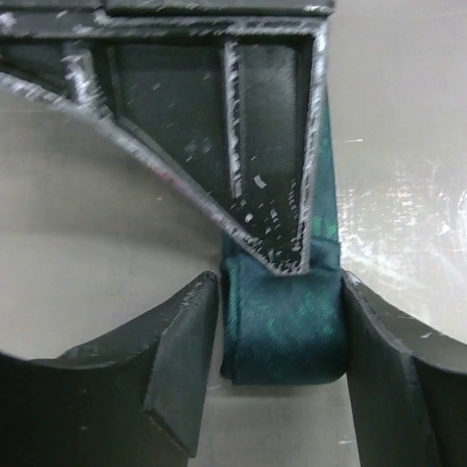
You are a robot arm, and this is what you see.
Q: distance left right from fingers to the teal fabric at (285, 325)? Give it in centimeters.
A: 0.3 to the right
